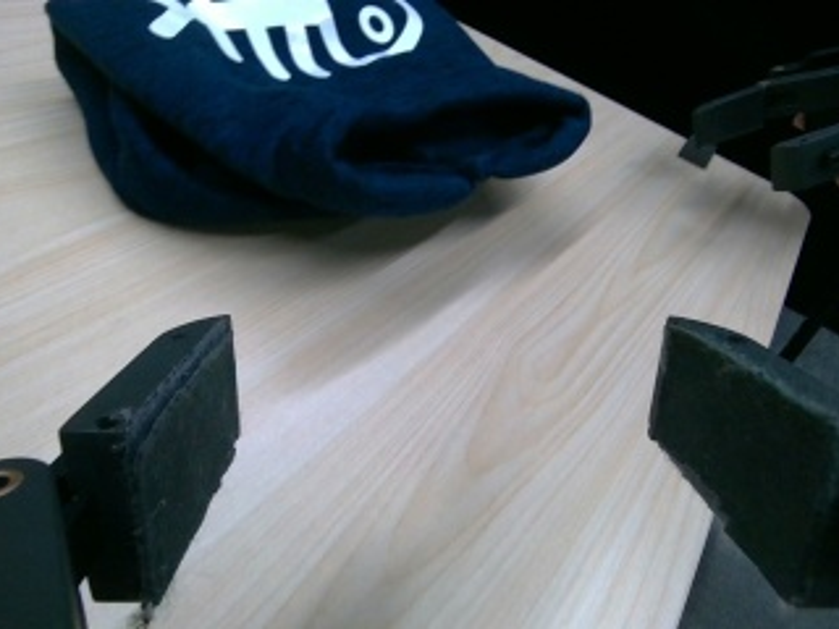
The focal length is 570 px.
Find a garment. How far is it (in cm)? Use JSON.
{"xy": [315, 108], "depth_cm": 19.4}
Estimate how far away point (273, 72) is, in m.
0.250
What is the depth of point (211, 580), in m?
0.137
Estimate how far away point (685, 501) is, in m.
0.185
